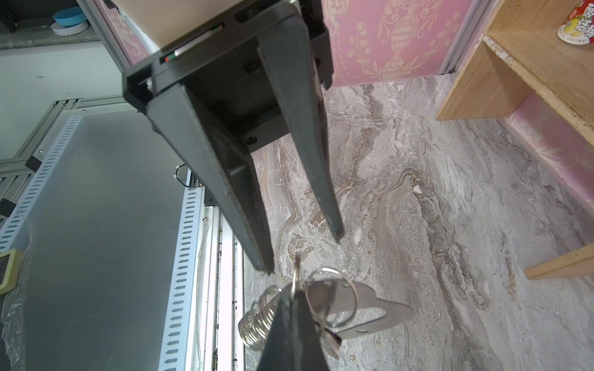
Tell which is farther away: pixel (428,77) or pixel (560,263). pixel (428,77)
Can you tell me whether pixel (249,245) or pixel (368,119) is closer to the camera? pixel (249,245)
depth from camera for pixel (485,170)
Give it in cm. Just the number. 54.8
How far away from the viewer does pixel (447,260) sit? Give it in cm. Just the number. 44.1
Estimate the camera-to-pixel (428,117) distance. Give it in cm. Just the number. 64.6
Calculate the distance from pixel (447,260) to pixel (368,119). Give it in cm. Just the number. 37.3
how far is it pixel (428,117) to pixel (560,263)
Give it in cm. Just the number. 40.3
